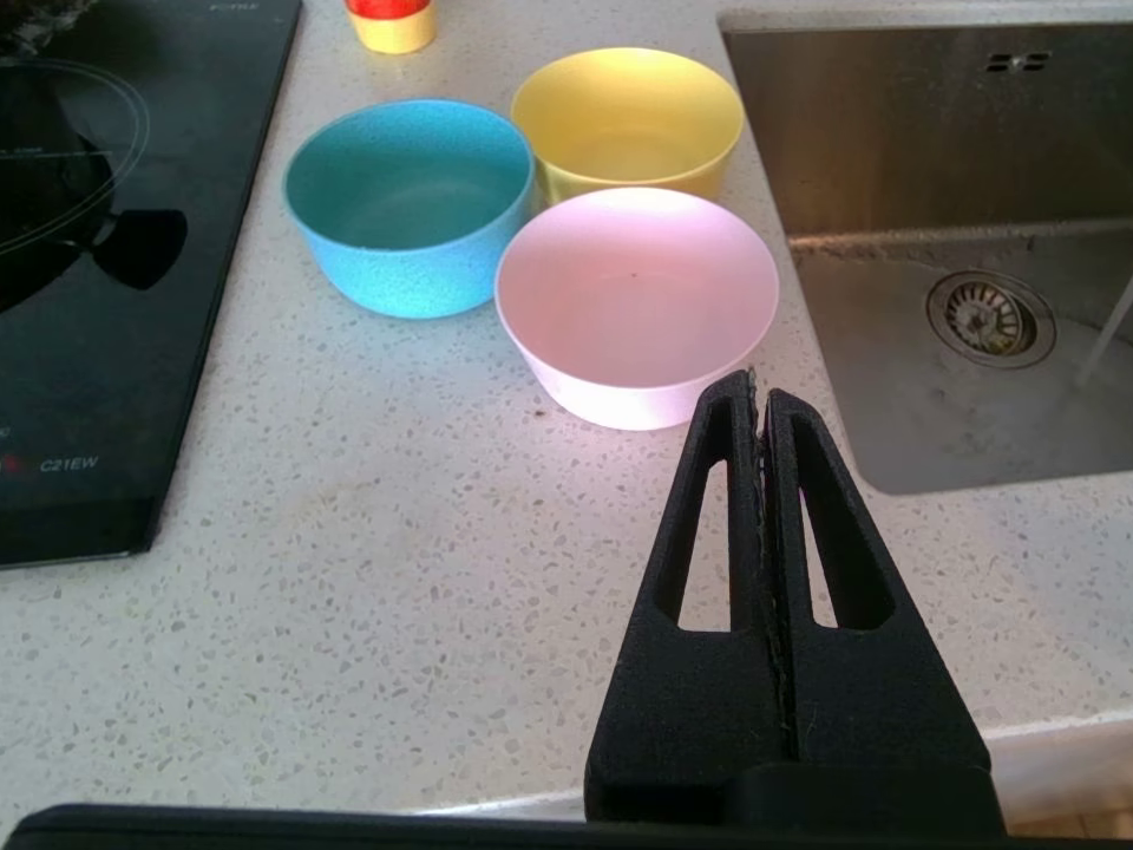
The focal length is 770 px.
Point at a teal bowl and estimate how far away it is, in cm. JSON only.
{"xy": [410, 201], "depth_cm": 40.8}
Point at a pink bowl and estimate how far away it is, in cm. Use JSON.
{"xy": [637, 300], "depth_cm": 37.3}
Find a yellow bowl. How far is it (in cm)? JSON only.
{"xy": [626, 118], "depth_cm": 45.0}
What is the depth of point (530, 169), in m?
0.35
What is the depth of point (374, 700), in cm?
27.3
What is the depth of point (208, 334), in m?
0.36
